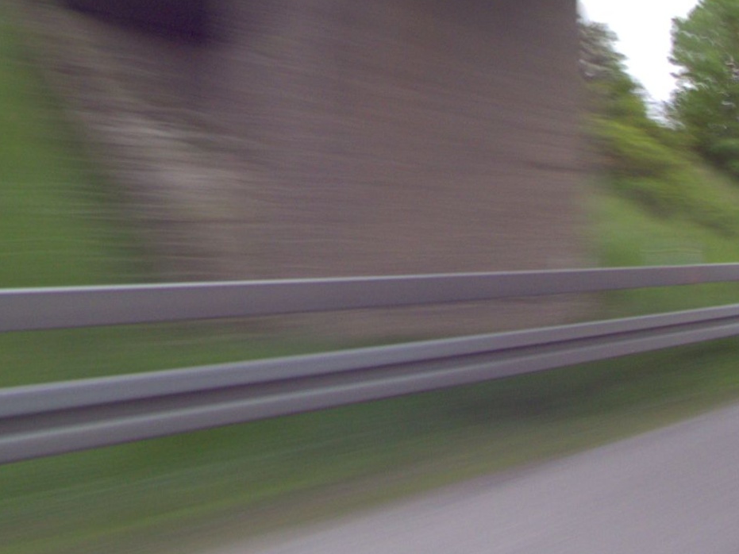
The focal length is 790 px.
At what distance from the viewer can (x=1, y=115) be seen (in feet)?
31.9

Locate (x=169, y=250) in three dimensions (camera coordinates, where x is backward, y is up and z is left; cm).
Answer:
(-931, 31, 238)

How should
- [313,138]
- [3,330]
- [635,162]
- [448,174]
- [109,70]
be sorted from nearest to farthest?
[3,330], [313,138], [448,174], [109,70], [635,162]

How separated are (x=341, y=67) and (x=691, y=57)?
82.2 ft

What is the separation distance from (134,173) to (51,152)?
130 centimetres

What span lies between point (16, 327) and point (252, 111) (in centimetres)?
517

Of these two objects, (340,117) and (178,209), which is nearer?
(340,117)

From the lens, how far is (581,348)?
636 cm

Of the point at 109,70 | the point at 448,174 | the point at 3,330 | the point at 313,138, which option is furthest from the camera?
the point at 109,70

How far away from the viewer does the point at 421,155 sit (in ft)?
29.6

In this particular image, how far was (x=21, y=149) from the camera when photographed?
891cm

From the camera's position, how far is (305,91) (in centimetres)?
789

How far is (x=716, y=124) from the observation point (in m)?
32.2

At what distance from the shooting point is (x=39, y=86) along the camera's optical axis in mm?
11578

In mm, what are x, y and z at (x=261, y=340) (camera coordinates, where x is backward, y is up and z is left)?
(-7613, -578, 1046)

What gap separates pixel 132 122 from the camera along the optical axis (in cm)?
1185

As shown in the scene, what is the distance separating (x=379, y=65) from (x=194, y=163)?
4066mm

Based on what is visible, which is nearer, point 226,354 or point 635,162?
point 226,354

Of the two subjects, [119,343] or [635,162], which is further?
[635,162]

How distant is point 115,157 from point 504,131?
5.38 metres

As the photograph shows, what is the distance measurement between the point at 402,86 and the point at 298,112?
4.92 ft

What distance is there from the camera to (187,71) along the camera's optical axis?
15143 mm

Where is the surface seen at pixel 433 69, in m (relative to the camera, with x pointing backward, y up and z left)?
(-9.10, 2.33, -0.74)
